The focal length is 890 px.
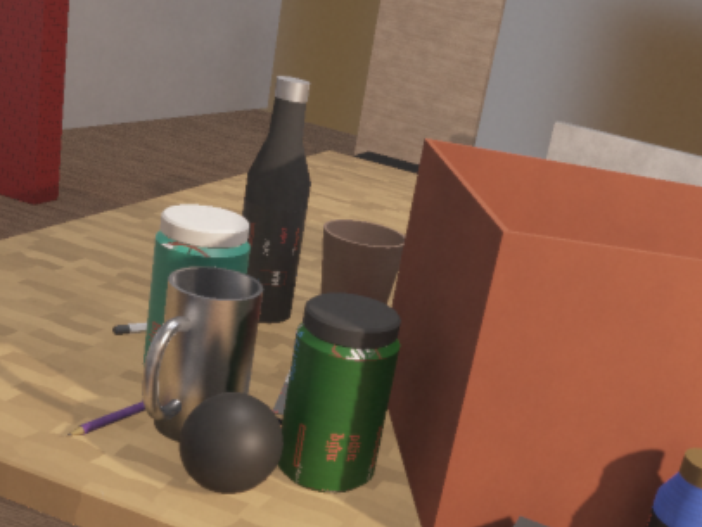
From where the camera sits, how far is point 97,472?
1.982 feet

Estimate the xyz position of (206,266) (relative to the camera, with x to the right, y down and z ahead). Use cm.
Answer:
(-10.5, 0.3, 67.7)

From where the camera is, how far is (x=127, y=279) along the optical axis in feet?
3.072

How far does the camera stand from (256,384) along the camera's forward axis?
0.759 meters

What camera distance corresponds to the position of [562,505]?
56.8cm

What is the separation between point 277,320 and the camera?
88.9 cm

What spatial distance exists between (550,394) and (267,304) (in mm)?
398

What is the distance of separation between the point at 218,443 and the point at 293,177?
13.35 inches

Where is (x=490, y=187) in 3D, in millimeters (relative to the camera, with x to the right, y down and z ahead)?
(119, -65, 759)

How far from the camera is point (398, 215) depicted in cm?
136.6

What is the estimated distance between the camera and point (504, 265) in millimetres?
507

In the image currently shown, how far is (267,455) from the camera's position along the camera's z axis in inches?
22.75

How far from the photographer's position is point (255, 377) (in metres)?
0.770

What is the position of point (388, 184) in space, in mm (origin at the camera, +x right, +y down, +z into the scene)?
(65, -137, 1551)
